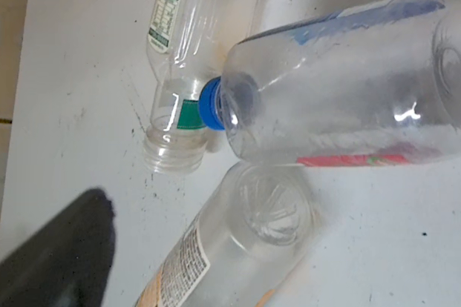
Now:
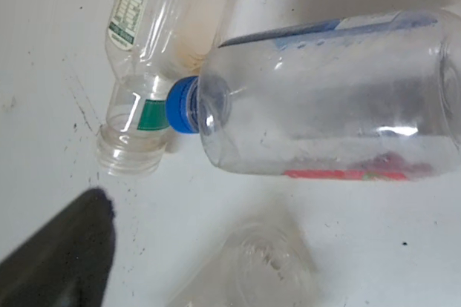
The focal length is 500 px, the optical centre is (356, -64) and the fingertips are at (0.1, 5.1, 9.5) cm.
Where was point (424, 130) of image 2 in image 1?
[425, 115]
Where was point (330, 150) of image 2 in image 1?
[338, 138]
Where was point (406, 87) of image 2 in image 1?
[405, 71]
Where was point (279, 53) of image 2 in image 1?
[289, 46]
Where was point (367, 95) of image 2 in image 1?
[370, 82]
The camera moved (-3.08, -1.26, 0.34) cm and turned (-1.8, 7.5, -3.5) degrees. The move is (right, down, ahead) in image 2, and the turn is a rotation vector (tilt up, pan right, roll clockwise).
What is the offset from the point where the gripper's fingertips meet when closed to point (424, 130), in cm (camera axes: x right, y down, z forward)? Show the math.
Match in image 1: (425, 115)
Lens distortion: small
Corrected for the turn = (425, 115) rotated by (1.8, -7.5, 3.5) degrees = (348, 98)
Disparity in x = 348 - 424 = -76 px
Pixels from centre = 348 - 356 = -8 px
Depth = (focal length * move right - pixels from centre * move ahead) / disparity = (500 * (-3.08) - (-8) * 0.34) / (-76) = (-1540 - (-2.72)) / (-76) = -1537.28 / (-76) = 20.2 cm
Right of the camera ≈ 2.7 cm
Down from the camera ≈ 7.4 cm
From the fingertips = (right, down, depth) - fingertips = (2.7, 7.4, 20.2) - (0.1, 5.1, 9.5) = (2.6, 2.3, 10.7) cm
Between the fingers? no
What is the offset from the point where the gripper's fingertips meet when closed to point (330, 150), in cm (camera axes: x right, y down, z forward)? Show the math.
Match in image 1: (338, 138)
Lens distortion: small
Corrected for the turn = (338, 138) rotated by (1.8, -7.5, 3.5) degrees = (260, 119)
Disparity in x = 260 - 330 = -70 px
Pixels from centre = 260 - 356 = -96 px
Depth = (focal length * move right - pixels from centre * move ahead) / disparity = (500 * (-3.08) - (-96) * 0.34) / (-70) = (-1540 - (-32.64)) / (-70) = -1507.36 / (-70) = 21.5 cm
Right of the camera ≈ -1.1 cm
Down from the camera ≈ 8.7 cm
From the fingertips = (right, down, depth) - fingertips = (-1.1, 8.7, 21.5) - (0.1, 5.1, 9.5) = (-1.2, 3.6, 12.0) cm
Between the fingers? no
